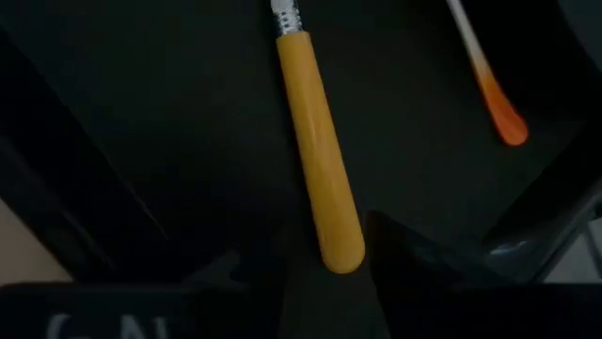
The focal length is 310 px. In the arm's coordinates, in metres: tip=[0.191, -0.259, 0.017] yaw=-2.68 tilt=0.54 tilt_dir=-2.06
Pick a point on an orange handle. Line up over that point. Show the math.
Orange handle: pixel (326, 183)
Where the gripper would land: (320, 221)
Error right in the image ~ 0.002 m
Error up in the image ~ 0.015 m
Image right, in the arm's axes = (cos(yaw), sin(yaw)) = (cos(-2.68), sin(-2.68)) = (-0.895, -0.445)
Image up, in the arm's axes = (-sin(yaw), cos(yaw)) = (0.445, -0.895)
Move = error right * image right + error up * image up = 0.002 * (-0.895, -0.445) + 0.015 * (0.445, -0.895) = (0.005, -0.014) m
Goal = tip + move = (0.191, -0.259) + (0.005, -0.014) = (0.196, -0.273) m
Length of the move = sqrt(0.005**2 + (-0.014)**2) = 0.015 m
Lined up before moving (within 0.02 m)? 0.015 < 0.02, so yes
